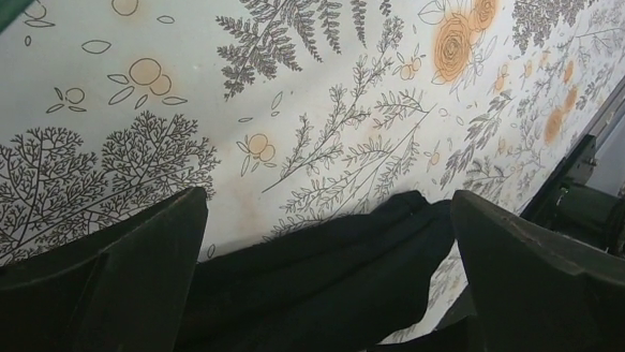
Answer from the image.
the dark fabric seen at (296, 302) lateral position vs fingertips: 18 mm left
the dark fabric seen at (296, 302) depth: 224 mm
